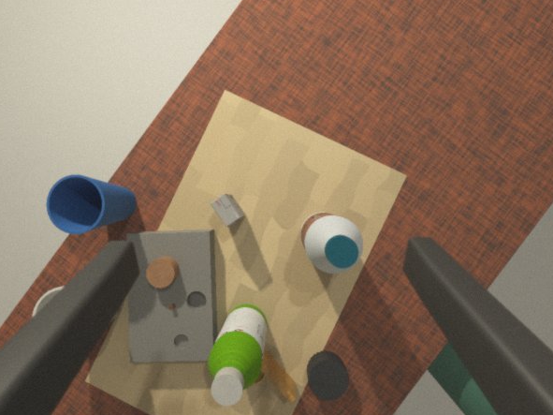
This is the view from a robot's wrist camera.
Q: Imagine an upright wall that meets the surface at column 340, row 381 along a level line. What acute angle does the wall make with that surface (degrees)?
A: 90
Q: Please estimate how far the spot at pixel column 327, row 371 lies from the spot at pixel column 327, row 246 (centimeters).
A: 23.1
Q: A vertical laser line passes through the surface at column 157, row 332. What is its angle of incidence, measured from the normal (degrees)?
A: 0
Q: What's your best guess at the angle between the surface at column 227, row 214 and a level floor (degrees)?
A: 0
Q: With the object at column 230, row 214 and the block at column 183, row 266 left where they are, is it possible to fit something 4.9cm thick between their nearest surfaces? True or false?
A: False
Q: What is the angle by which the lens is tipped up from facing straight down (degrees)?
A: 2
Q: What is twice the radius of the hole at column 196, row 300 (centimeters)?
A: 2.7
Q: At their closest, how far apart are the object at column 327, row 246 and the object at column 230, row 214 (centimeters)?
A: 8.2
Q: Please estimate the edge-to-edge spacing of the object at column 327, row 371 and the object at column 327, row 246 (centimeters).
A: 13.5
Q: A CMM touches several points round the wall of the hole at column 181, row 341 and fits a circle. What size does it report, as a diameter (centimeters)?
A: 2.1
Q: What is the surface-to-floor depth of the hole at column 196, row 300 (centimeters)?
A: 1.4
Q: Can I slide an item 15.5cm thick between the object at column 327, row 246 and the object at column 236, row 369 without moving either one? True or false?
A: False
